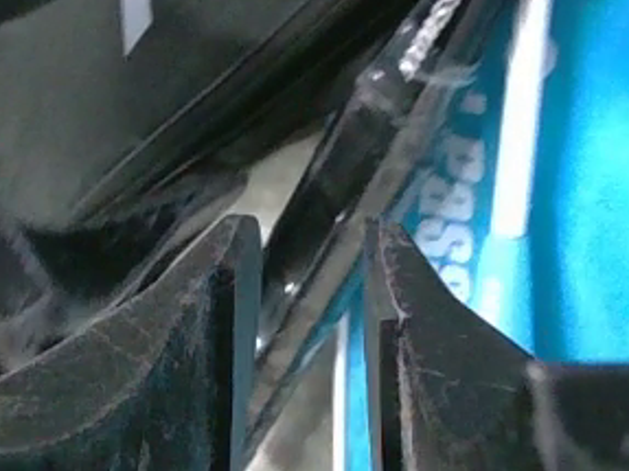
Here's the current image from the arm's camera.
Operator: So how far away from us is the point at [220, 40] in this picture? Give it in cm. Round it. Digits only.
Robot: 25
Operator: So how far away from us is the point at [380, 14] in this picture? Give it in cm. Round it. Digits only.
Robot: 22
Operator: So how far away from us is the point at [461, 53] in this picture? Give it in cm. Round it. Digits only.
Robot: 19
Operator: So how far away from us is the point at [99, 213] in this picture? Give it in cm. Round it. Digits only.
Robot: 30
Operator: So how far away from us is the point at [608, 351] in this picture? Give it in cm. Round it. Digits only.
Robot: 20
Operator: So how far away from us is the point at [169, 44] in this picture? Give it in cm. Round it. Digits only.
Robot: 26
